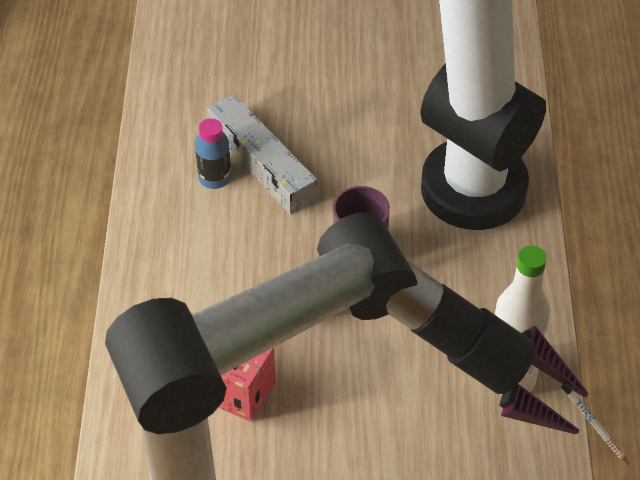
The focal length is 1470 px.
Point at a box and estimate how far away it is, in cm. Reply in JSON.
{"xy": [265, 155], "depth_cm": 191.5}
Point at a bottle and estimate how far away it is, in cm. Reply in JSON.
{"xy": [212, 155], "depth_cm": 188.3}
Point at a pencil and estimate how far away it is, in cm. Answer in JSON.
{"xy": [594, 422], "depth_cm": 143.5}
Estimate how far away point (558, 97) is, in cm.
327.2
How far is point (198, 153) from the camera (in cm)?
189.1
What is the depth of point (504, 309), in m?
1.62
